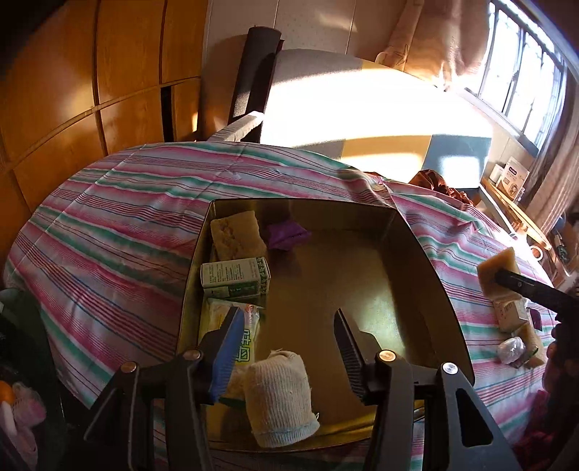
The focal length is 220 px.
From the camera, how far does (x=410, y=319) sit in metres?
0.25

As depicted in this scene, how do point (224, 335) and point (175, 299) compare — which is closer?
point (224, 335)

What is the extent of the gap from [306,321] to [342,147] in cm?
87.1

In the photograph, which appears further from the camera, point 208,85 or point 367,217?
point 208,85

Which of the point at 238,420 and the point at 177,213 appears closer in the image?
the point at 238,420

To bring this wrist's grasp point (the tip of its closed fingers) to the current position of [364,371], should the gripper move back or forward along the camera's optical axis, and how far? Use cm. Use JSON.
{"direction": "back", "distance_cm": 6.1}

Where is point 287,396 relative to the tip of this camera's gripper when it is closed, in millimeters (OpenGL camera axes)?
(0, -66, -3)

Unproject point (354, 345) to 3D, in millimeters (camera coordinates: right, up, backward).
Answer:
(27, -38, -83)

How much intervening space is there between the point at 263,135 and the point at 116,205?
780 mm

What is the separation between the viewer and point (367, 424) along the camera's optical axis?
6.21 inches

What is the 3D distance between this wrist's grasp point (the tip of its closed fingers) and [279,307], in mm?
115

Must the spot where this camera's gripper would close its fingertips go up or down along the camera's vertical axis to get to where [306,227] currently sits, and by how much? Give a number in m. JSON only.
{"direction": "up", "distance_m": 0.074}

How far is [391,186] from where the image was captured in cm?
53.8

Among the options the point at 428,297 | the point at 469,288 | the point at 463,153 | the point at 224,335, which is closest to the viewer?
the point at 224,335

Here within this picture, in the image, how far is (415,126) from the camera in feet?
2.42

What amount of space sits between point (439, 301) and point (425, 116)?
919 mm

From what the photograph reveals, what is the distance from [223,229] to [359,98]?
87.5cm

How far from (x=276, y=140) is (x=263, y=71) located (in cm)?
36.4

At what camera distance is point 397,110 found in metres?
0.72

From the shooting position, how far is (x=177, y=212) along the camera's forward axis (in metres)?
0.33

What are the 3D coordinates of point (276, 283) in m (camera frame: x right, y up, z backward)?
(-0.014, -0.035, -0.263)

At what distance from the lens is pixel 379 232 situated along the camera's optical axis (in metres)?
0.34

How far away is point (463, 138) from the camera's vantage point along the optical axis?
2.270ft

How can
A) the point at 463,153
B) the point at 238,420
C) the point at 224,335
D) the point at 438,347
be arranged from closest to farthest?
the point at 224,335
the point at 238,420
the point at 438,347
the point at 463,153

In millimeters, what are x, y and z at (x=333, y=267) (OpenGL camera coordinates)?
(60, -18, -290)

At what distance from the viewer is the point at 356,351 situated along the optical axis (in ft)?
0.26

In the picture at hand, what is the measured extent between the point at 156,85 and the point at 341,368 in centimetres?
118.2
